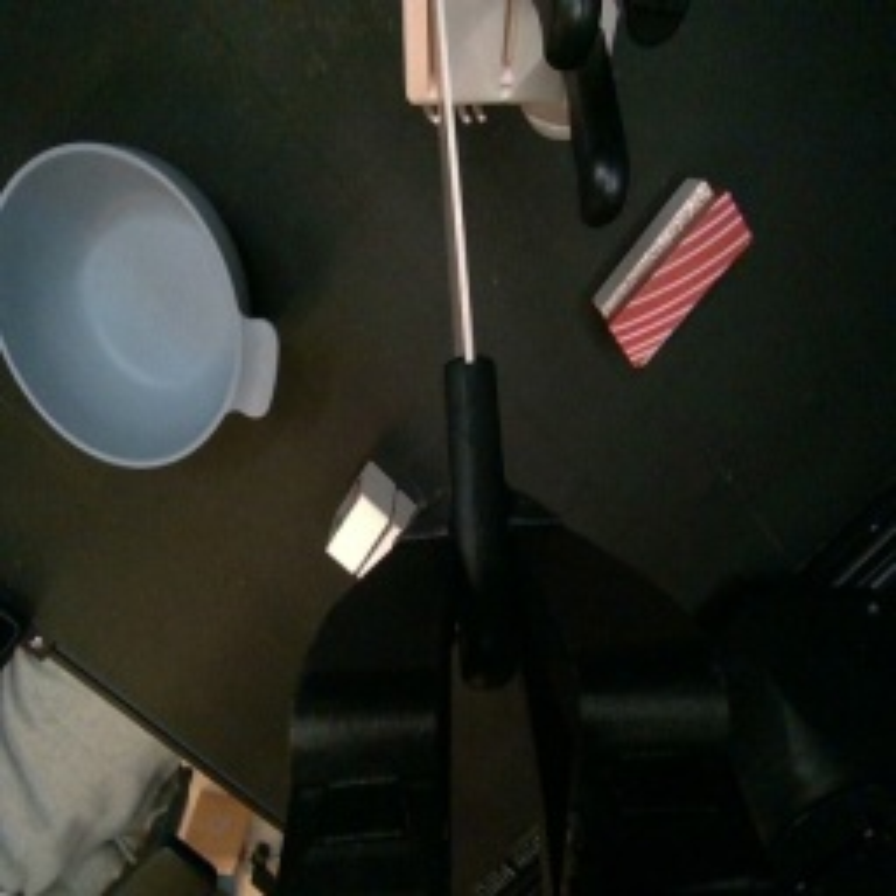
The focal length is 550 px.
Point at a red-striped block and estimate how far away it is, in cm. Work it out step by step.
Pixel: (719, 236)
Edges: (663, 263), (700, 295)
Span in the image = √((700 - 663)² + (295 - 263)²) = 49 px
True span ≈ 2.4 cm
Depth = focal length · true span / span in the image = 550 · 2.4 / 49 = 26.9 cm
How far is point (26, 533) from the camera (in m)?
0.36
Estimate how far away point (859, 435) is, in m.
0.35
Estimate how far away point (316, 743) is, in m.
0.07
